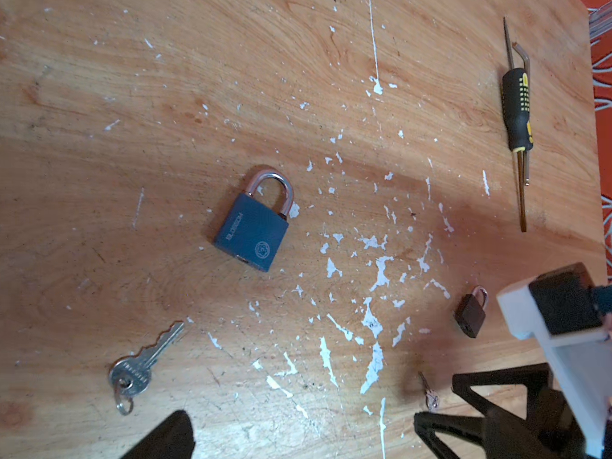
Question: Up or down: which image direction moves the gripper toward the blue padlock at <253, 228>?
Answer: up

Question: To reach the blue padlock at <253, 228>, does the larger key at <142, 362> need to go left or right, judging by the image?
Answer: right

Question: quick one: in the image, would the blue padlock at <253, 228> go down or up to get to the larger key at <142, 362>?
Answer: down

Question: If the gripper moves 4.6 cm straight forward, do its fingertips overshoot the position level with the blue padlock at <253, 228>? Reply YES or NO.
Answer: NO

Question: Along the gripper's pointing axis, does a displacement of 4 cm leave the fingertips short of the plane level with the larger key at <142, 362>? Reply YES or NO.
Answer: YES

